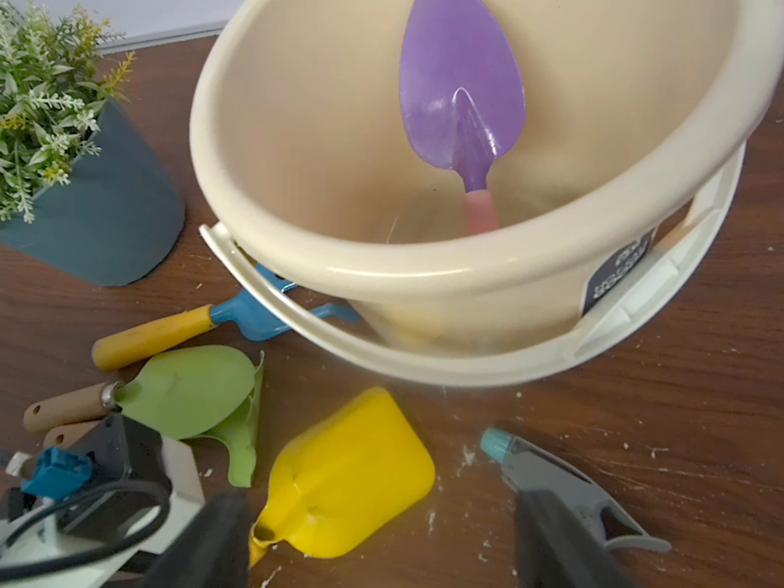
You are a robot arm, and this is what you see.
Operator: Scanning the image from right to left, would you reach the purple trowel seen at (460, 74) after or before the gripper?
a. before
b. after
Robot: a. before
Operator: Cropping in from just one edge, from which edge, bottom or top, would the yellow trowel seen at (353, 471) survive longer than the purple trowel seen at (460, 74)?
a. top
b. bottom
Robot: a. top
